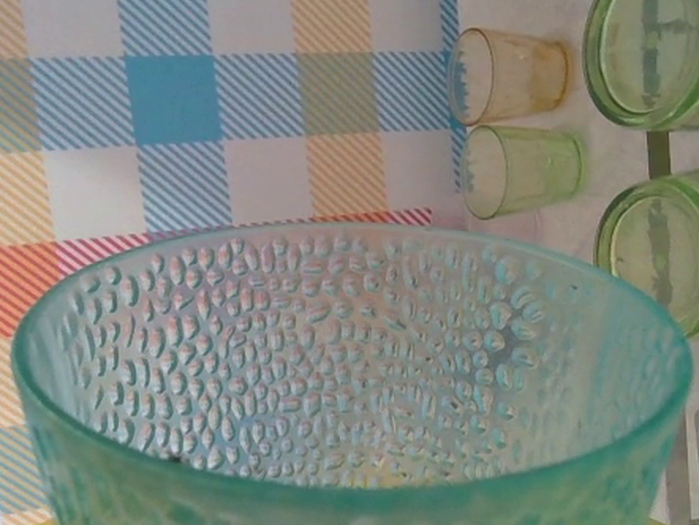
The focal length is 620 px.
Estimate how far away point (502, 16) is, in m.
0.57
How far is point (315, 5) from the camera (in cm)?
66.0
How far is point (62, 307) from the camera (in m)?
0.10
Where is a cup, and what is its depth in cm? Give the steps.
Pixel: (506, 76)
Endpoints: (504, 117), (512, 35)
Span in the image = √((512 − 504)² + (117 − 35)²) = 82 px
Real span ≈ 6.0 cm
Depth = focal length × real span / span in the image = 620 × 6.0 / 82 = 45.4 cm
